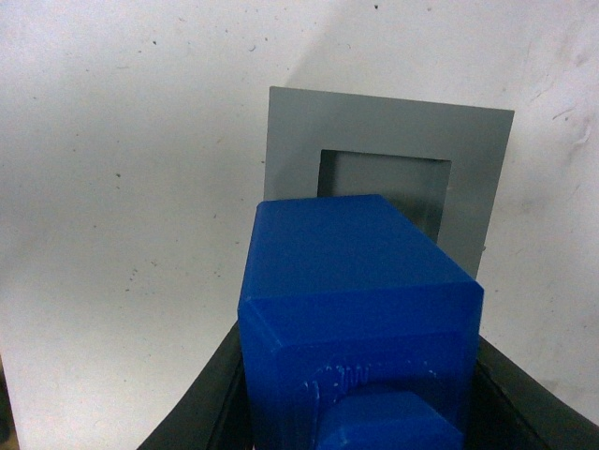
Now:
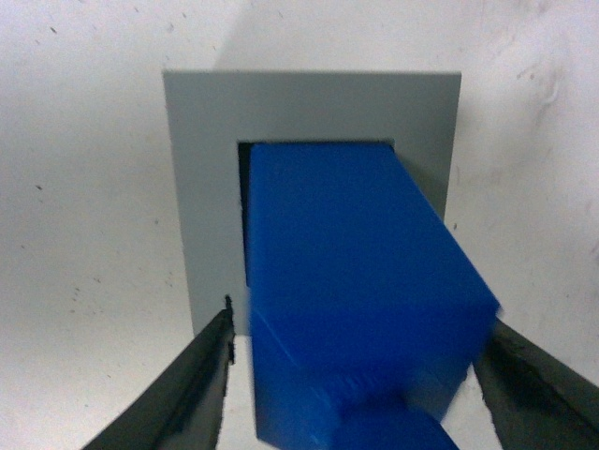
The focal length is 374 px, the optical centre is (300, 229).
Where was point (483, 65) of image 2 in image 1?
[523, 105]
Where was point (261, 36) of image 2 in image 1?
[330, 62]
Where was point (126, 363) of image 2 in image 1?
[168, 344]
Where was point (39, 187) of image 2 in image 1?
[119, 176]
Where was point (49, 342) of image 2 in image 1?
[102, 317]
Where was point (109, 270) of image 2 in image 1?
[166, 256]
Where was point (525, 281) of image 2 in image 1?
[545, 307]
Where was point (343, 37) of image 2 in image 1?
[401, 70]
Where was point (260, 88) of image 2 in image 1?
[344, 108]
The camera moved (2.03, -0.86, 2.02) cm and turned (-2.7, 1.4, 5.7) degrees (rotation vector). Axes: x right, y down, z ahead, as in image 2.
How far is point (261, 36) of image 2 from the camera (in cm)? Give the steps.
In image 1: (330, 62)
Lens distortion: small
Without the rotation = (330, 62) rotated by (2.7, -1.4, -5.7) degrees = (303, 39)
Disparity in x = 303 - 261 = 42 px
Pixels from centre = 303 - 300 = 3 px
Depth = (focal length * move right - pixels from centre * move ahead) / disparity = (374 * 2.03 - 3 * 2.02) / 42 = (759.22 - 6.06) / 42 = 753.16 / 42 = 17.9 cm
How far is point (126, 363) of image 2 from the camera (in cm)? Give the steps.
In image 1: (168, 344)
Lens distortion: small
Without the rotation = (168, 344) rotated by (2.7, -1.4, -5.7) degrees = (171, 339)
Disparity in x = 171 - 126 = 45 px
Pixels from centre = 171 - 300 = -129 px
Depth = (focal length * move right - pixels from centre * move ahead) / disparity = (374 * 2.03 - (-129) * 2.02) / 45 = (759.22 - (-260.58)) / 45 = 1019.8 / 45 = 22.7 cm
